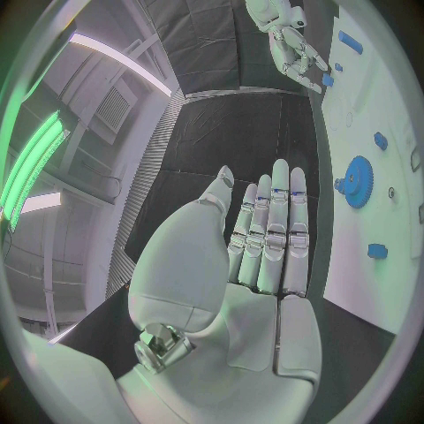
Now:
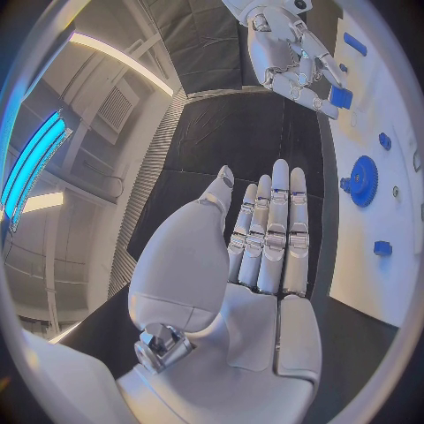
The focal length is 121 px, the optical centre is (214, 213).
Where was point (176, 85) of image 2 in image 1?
[174, 85]
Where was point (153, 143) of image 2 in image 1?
[150, 143]
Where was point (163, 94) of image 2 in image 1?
[161, 94]
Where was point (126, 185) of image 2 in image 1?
[124, 185]
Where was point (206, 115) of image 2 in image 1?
[203, 115]
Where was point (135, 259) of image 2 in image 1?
[133, 259]
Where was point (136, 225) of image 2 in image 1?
[133, 226]
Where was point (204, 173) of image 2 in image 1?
[201, 174]
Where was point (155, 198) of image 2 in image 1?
[153, 198]
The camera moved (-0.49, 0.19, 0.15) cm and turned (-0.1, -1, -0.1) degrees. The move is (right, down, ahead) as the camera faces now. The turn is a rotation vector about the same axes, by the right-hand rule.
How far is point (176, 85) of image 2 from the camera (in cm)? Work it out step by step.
In image 1: (174, 85)
Lens distortion: too large to triangulate
Depth: about 132.2 cm
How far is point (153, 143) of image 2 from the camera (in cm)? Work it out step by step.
In image 1: (150, 143)
Lens distortion: too large to triangulate
Depth: about 127.8 cm
